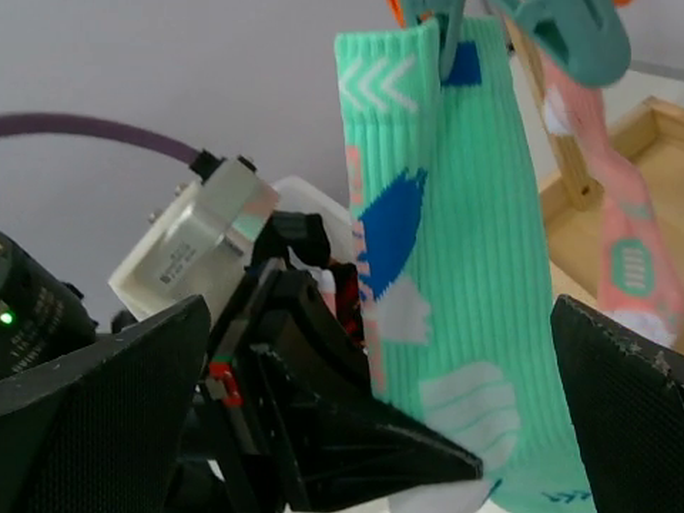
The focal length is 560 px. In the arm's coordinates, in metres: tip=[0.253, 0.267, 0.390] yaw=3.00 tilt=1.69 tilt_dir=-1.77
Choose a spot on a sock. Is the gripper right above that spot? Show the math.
Sock: at (472, 295)
Spot straight below the gripper: below the image
Offset right in the image ~ 0.009 m
Offset up in the image ~ 0.049 m
Image right, in the arm's axes = (cos(yaw), sin(yaw)) = (cos(3.00), sin(3.00)) = (-0.990, 0.141)
Image up, in the arm's axes = (-sin(yaw), cos(yaw)) = (-0.141, -0.990)
Move = offset right * image right + offset up * image up = 0.009 * (-0.990, 0.141) + 0.049 * (-0.141, -0.990) = (-0.016, -0.047) m
Goal = tip + move = (0.253, 0.267) + (-0.016, -0.047) = (0.237, 0.220) m
Length of the move = sqrt((-0.016)**2 + (-0.047)**2) = 0.050 m
Lined up (within 0.02 m)? 0.050 >= 0.02, so no
